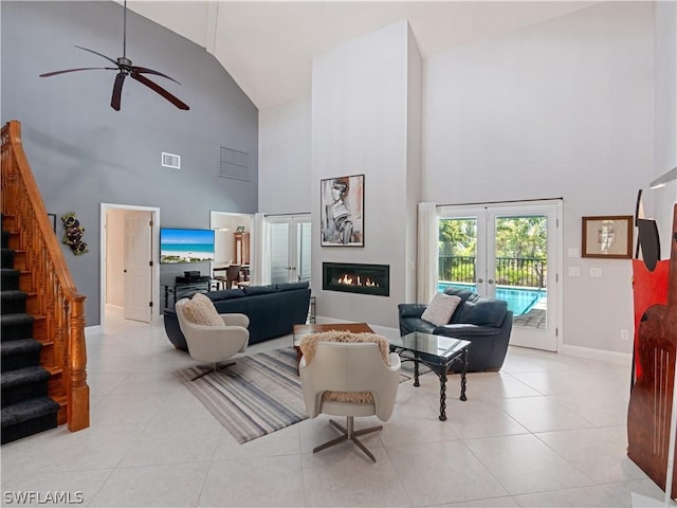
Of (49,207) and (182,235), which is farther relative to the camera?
(182,235)

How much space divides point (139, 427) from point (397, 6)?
648 cm

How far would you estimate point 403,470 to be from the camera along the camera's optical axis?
236cm

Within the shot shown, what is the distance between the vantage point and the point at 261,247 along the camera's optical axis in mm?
8445

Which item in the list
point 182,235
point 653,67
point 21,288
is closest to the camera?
point 21,288

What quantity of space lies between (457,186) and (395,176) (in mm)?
1031

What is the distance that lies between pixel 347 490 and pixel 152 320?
5.92 meters

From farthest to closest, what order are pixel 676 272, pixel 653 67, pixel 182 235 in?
pixel 182 235 → pixel 653 67 → pixel 676 272

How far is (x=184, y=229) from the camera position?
7.27 meters

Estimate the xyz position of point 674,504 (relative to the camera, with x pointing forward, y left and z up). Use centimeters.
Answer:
(207, -197, -147)

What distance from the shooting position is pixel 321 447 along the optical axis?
8.33 feet

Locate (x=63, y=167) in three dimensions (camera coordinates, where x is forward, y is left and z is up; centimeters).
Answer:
(566, 440, 138)

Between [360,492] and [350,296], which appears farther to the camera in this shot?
[350,296]

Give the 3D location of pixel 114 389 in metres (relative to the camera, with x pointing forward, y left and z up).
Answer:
(3.60, 2.28, -1.39)

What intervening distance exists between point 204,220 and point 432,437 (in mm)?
6462

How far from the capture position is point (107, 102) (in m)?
6.12

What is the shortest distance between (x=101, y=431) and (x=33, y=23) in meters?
6.19

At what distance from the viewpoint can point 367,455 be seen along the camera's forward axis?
8.13ft

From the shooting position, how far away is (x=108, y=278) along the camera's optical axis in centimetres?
838

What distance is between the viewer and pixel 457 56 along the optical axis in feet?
19.0

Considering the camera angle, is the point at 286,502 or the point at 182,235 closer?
the point at 286,502

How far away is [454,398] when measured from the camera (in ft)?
11.4

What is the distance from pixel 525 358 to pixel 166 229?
6.58m
